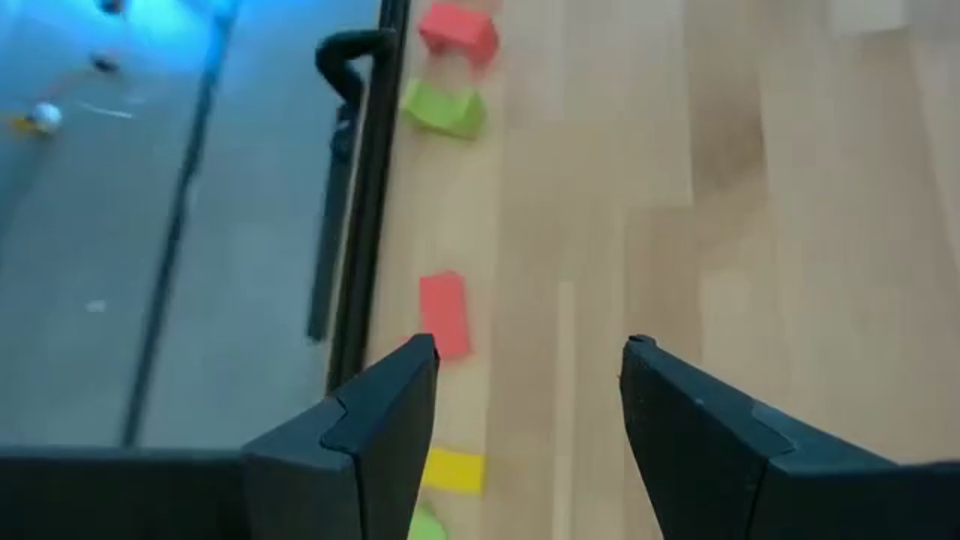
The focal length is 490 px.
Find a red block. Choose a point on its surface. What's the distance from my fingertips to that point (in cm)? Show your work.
Where the fingertips would meet: at (529, 360), depth ≈ 11.0 cm
Red block: at (443, 314), depth ≈ 36.0 cm
Ahead = object depth − fingertip depth = 36.0 − 11.0 = 25.0 cm
Right of the fingertips ≈ -4.1 cm
Down from the fingertips ≈ 1.0 cm
Distance = √(ahead² + right² + down²) = √(25.0² + (-4.1)² + 1.0²) = 25.4 cm
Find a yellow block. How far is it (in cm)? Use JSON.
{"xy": [449, 473], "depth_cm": 32.6}
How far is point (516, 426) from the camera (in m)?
0.332
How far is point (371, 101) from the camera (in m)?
0.430
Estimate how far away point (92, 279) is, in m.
1.665
